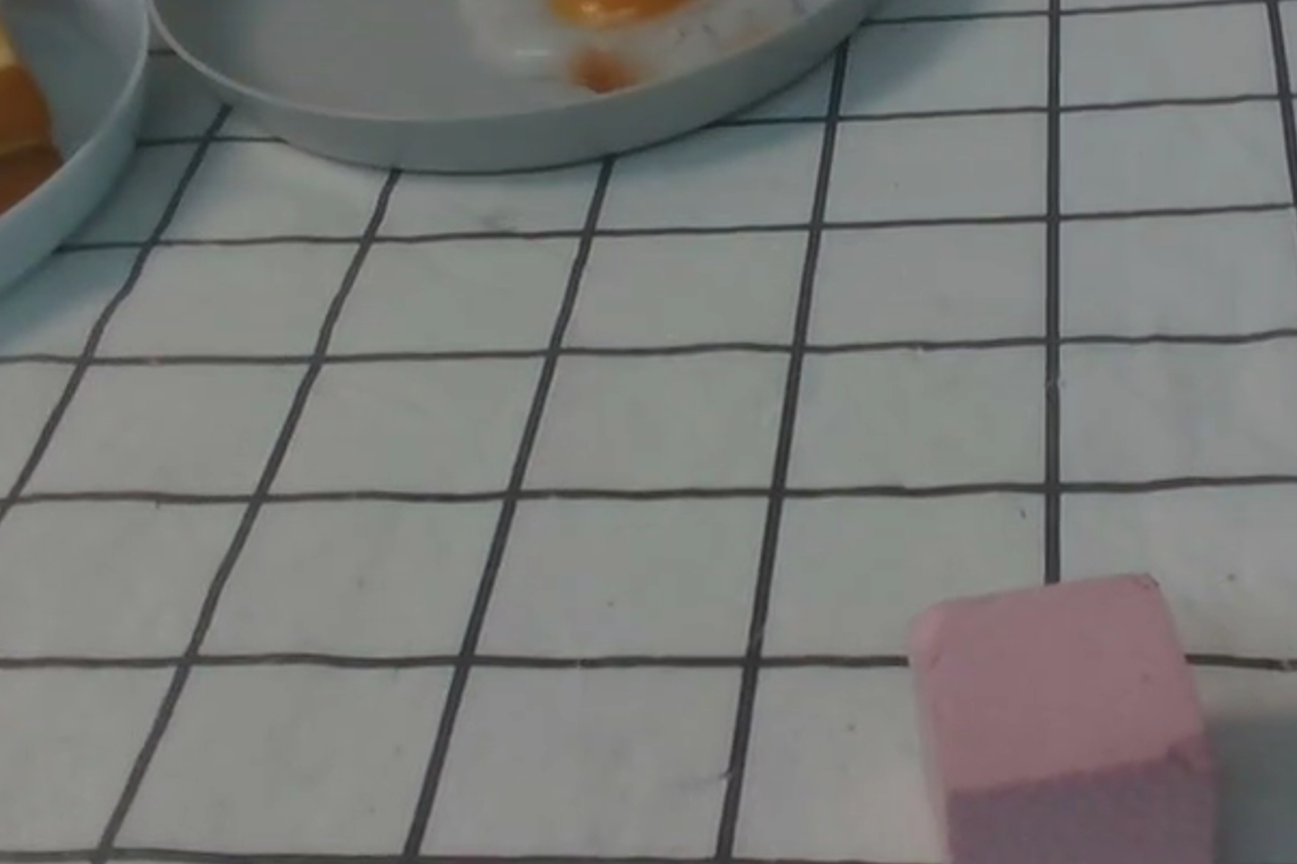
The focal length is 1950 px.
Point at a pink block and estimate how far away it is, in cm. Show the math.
Pixel: (1052, 677)
Opposite edges: (932, 781), (1206, 736)
Size in the image = sqrt((1206 - 932)**2 + (781 - 736)**2) = 278 px
Physical size ~ 3.5 cm
Depth = focal length * physical size / size in the image = 1950 * 3.5 / 278 = 24.6 cm
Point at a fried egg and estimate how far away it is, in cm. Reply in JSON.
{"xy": [604, 16], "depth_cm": 45.5}
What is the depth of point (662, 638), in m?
0.322
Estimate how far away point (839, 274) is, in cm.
38.8
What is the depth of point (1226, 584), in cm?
31.3
